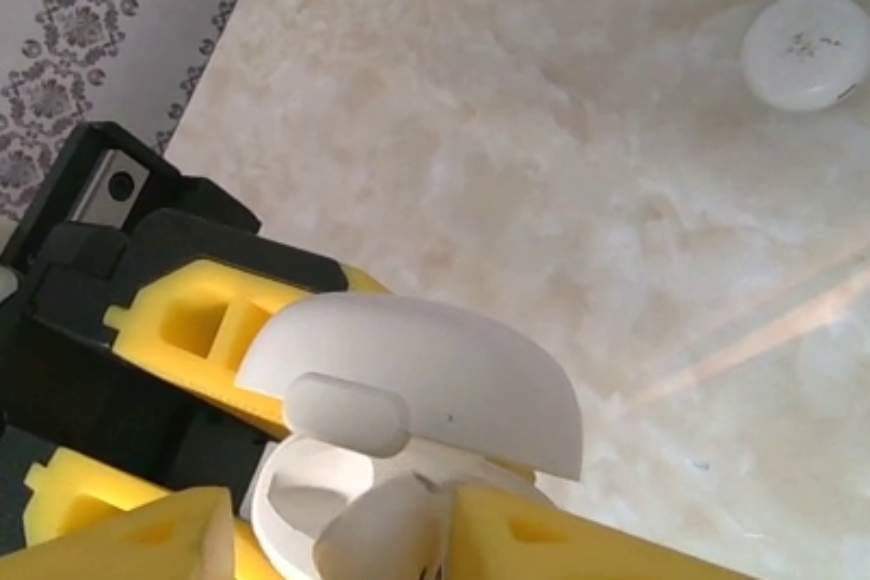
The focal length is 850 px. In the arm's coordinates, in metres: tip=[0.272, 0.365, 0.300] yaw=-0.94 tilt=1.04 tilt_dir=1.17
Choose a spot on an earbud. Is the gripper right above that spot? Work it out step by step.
Earbud: pixel (381, 544)
Where the gripper would land: (343, 529)
Gap right in the image ≈ 0.006 m
Gap up in the image ≈ -0.002 m
Image right, in the arm's axes = (cos(yaw), sin(yaw)) = (cos(-0.94), sin(-0.94)) = (0.590, -0.808)
Image up, in the arm's axes = (-sin(yaw), cos(yaw)) = (0.808, 0.590)
Move = gap right × image right + gap up × image up = 0.006 × (0.590, -0.808) + (-0.002) × (0.808, 0.590) = (0.002, -0.006) m
Goal = tip + move = (0.272, 0.365) + (0.002, -0.006) = (0.274, 0.359) m
Distance to move = √(0.002² + (-0.006)²) = 0.006 m
Lined up (within 0.02 m)? 0.006 < 0.02, so yes
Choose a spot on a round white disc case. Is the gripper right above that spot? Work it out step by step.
Round white disc case: pixel (810, 50)
Where the gripper would land: (343, 529)
Gap right in the image ≈ 0.017 m
Gap up in the image ≈ 0.181 m
Image right, in the arm's axes = (cos(yaw), sin(yaw)) = (cos(-0.94), sin(-0.94)) = (0.590, -0.808)
Image up, in the arm's axes = (-sin(yaw), cos(yaw)) = (0.808, 0.590)
Move = gap right × image right + gap up × image up = 0.017 × (0.590, -0.808) + 0.181 × (0.808, 0.590) = (0.156, 0.093) m
Goal = tip + move = (0.272, 0.365) + (0.156, 0.093) = (0.428, 0.458) m
Distance to move = √(0.156² + 0.093²) = 0.182 m
Lined up (within 0.02 m)? 0.182 ≥ 0.02, so no
